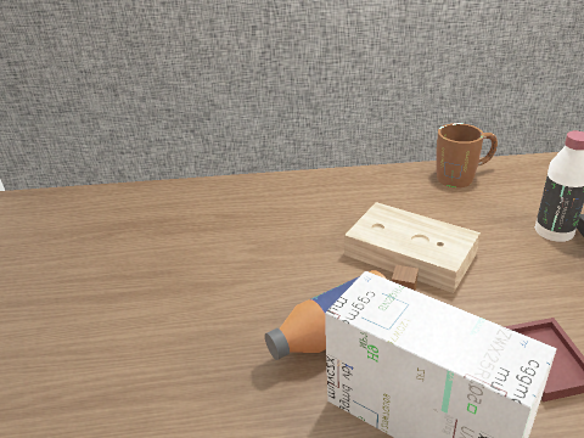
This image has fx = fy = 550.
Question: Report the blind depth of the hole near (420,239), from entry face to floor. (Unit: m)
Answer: 0.004 m

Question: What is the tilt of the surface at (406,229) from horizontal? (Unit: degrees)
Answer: 0 degrees

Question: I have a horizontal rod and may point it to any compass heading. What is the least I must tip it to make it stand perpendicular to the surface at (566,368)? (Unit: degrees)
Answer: 90 degrees

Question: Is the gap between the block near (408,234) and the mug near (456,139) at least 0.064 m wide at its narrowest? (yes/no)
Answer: yes

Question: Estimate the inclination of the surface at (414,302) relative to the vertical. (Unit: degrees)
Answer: 90 degrees

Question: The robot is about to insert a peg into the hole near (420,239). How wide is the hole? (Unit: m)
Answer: 0.024 m

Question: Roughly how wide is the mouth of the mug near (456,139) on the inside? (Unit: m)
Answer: 0.063 m

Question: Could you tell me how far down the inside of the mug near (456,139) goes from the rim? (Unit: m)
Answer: 0.078 m

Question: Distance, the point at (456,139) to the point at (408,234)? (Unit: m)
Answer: 0.256 m

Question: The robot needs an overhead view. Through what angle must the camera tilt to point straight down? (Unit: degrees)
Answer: 56 degrees

